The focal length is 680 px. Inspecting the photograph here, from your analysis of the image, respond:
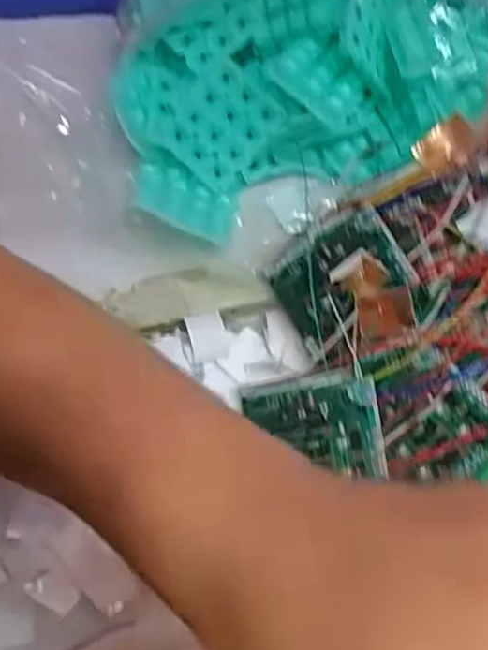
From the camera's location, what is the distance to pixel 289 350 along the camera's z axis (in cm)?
39.1

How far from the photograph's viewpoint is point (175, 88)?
0.399 metres

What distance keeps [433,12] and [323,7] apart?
2.28 inches

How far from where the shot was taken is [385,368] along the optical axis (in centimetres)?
35.5

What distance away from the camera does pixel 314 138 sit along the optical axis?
0.391 m

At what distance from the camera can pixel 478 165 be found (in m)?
0.333

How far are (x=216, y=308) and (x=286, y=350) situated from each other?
0.047 metres

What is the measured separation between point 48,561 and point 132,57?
28.5 cm

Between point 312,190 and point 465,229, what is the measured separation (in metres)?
0.108

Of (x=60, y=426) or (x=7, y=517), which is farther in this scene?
(x=7, y=517)

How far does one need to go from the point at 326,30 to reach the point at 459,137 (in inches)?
3.69

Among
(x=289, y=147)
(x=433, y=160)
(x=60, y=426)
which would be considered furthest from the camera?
(x=289, y=147)

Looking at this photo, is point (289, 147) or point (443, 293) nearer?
point (443, 293)

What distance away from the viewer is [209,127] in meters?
0.388

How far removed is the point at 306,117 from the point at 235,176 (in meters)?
0.057

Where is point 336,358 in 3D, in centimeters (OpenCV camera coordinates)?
(4.9, 1.7, 35.7)

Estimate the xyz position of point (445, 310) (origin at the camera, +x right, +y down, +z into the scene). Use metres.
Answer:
(0.104, -0.008, 0.346)

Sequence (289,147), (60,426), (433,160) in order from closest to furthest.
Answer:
(60,426)
(433,160)
(289,147)

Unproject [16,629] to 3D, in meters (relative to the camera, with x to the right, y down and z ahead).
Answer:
(-0.111, 0.150, 0.343)

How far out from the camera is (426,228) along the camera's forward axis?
1.140 ft

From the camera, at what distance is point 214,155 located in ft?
1.259

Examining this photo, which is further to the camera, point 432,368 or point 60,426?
point 432,368

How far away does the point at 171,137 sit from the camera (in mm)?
397
